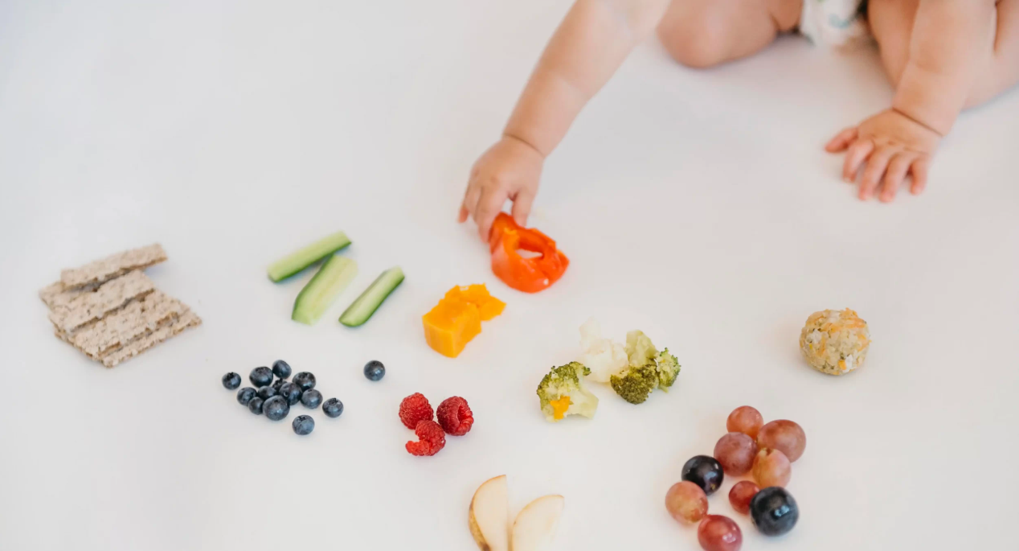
What's the distance to the green cucumber slice at pixel (307, 256) from the camera position, in meters?
approx. 0.829 metres
Would you say the baby food ball at pixel (835, 341) sits under 0.5 metres away from the camera? (yes/no)
no
Camera distance of the pile of blueberries at pixel (282, 395), in meters?
approx. 0.734 metres
How far away does the red bell pepper slice at pixel (520, 265) sit from the point where this was shot, in meters?
approx. 0.797 metres
depth of the crispbread cracker at pixel (128, 325)
Answer in meters.
approx. 0.769 metres
How far back from the lens is the spot at pixel (305, 471), in meters?
approx. 0.705 metres
How far back from the lens is the spot at pixel (266, 323), in meters?
approx. 0.789 metres
